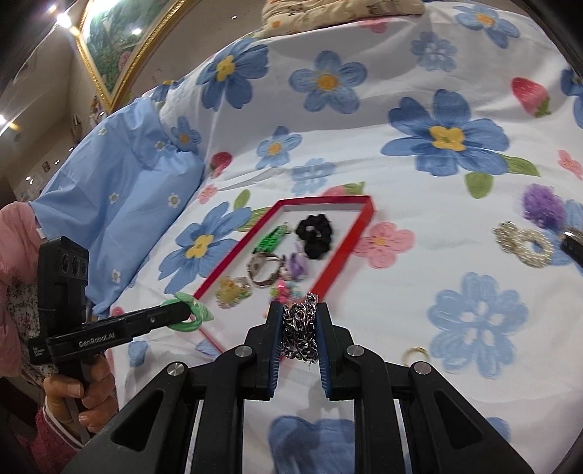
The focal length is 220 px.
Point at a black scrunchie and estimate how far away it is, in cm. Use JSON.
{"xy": [315, 233], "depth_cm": 32.9}
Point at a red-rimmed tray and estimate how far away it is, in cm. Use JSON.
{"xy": [364, 222], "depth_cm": 30.7}
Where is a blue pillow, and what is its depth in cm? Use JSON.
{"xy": [120, 190], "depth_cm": 65.6}
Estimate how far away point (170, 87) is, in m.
0.680
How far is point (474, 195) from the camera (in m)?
0.243
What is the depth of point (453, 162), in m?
0.304
